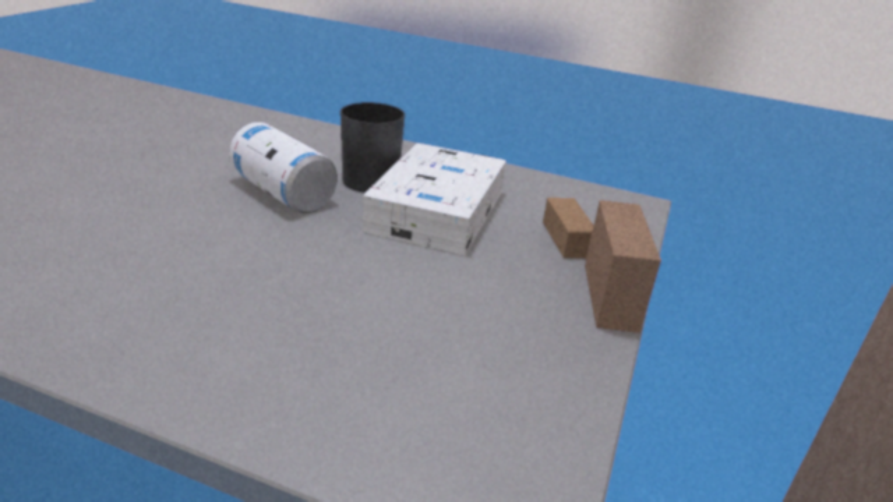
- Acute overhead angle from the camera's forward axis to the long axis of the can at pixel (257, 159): 48°
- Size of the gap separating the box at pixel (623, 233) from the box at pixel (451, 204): 0.117 meters
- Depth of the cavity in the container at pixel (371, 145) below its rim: 0.084 meters
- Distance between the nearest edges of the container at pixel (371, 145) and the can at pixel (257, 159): 0.034 meters
